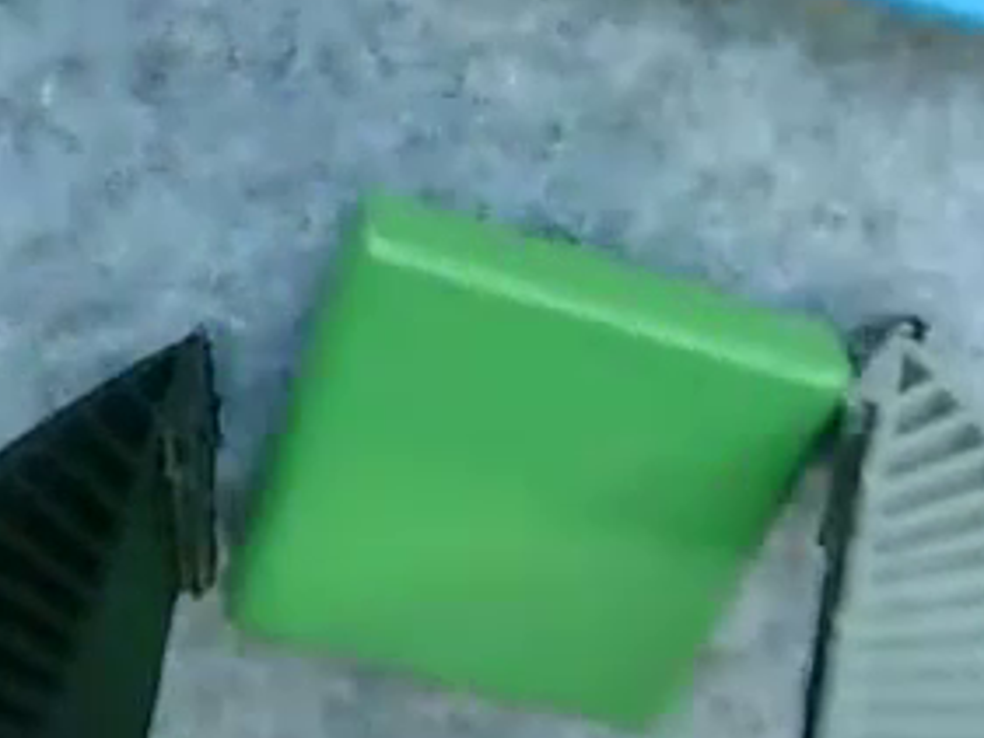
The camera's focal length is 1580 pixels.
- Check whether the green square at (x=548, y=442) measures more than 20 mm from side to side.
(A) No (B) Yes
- B
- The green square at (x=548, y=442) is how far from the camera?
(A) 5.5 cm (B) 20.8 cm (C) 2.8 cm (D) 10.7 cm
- D
